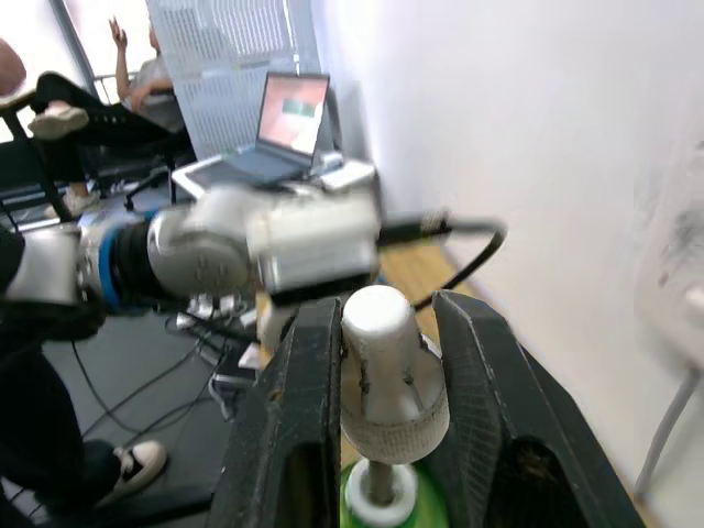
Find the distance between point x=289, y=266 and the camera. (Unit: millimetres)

157 millimetres

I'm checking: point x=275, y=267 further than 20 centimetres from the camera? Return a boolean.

false

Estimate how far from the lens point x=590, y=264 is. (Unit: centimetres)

33.9 centimetres

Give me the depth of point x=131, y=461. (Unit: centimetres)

111.0 centimetres

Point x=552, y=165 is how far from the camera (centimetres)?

36.5 centimetres

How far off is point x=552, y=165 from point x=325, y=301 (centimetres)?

33.8 centimetres

